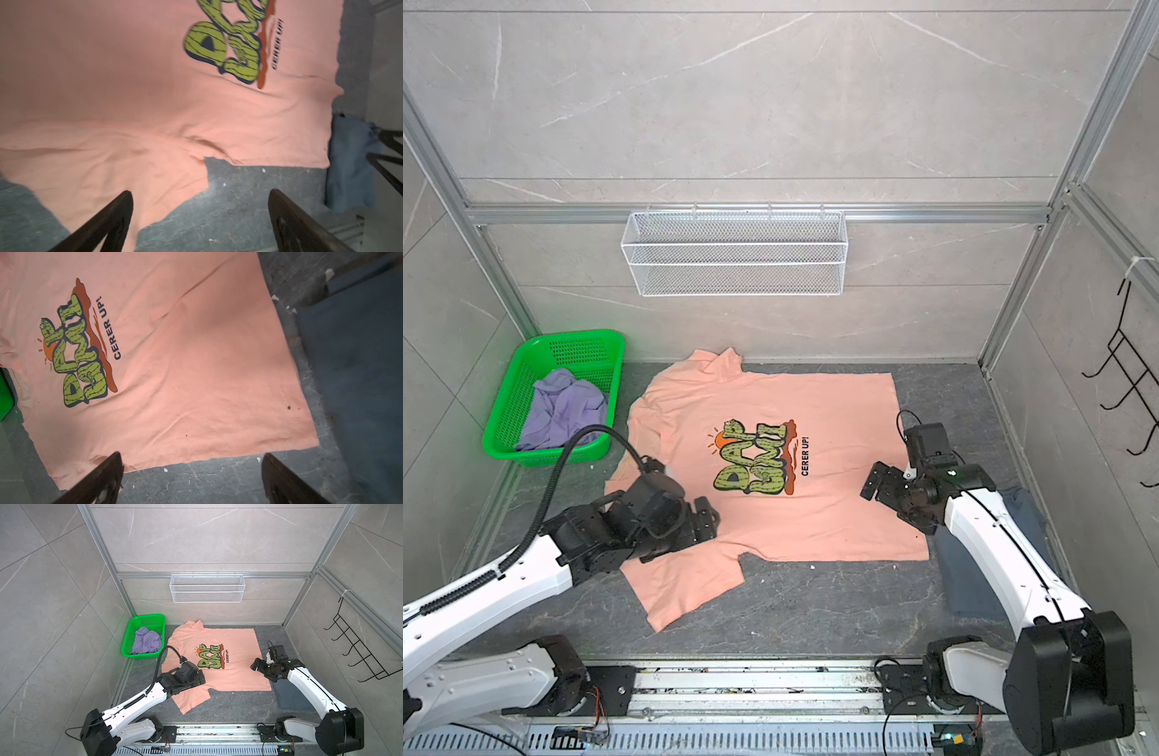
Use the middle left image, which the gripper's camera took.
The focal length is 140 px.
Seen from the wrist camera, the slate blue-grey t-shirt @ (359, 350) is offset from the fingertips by 14.4 centimeters right.
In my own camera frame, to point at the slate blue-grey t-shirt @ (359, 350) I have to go up.
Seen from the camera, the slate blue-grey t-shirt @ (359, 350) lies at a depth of 12.0 centimeters.
